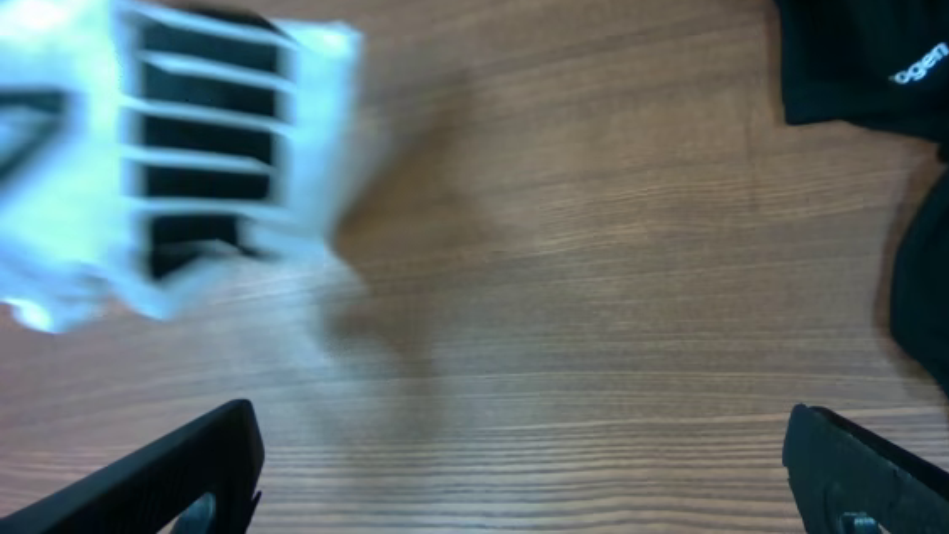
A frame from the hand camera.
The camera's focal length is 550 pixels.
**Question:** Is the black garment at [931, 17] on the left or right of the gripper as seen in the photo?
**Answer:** Right.

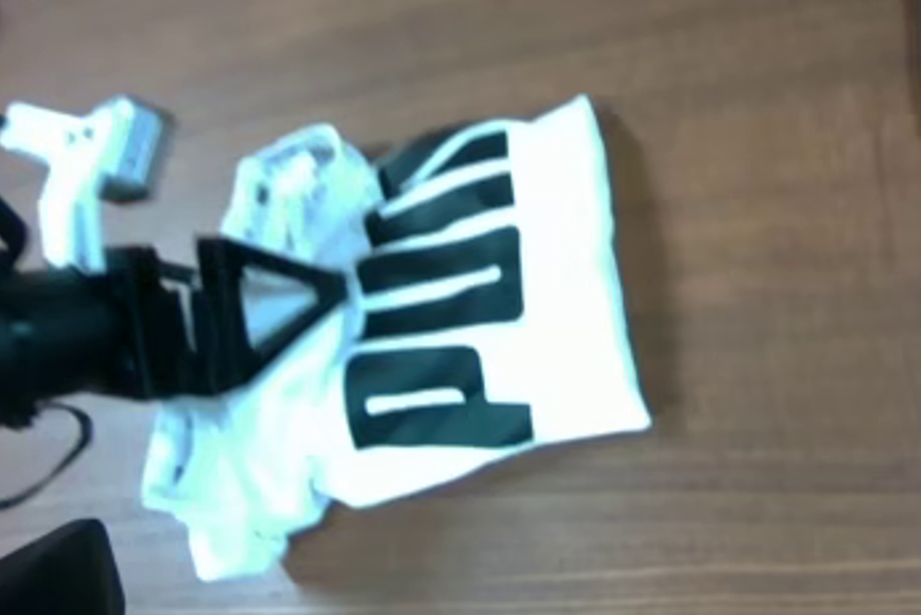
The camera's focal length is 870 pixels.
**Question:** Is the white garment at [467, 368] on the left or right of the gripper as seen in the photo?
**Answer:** Left.

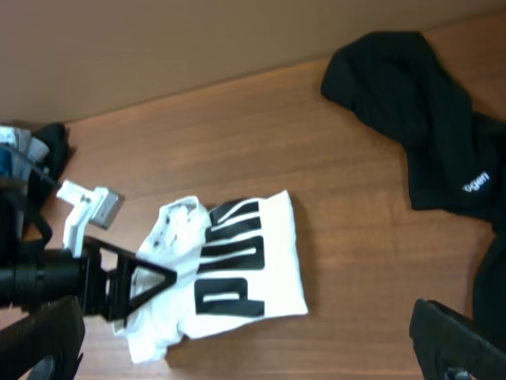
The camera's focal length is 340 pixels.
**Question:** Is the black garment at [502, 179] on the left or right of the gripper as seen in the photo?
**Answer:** Right.

